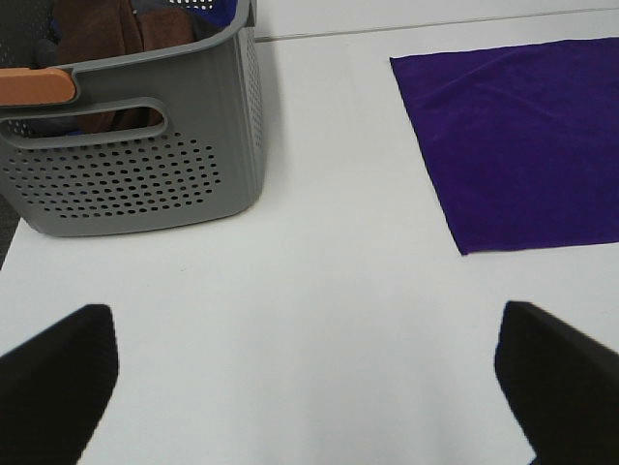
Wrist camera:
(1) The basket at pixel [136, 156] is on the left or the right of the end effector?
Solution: left
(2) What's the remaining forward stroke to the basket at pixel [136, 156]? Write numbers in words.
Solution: eleven inches
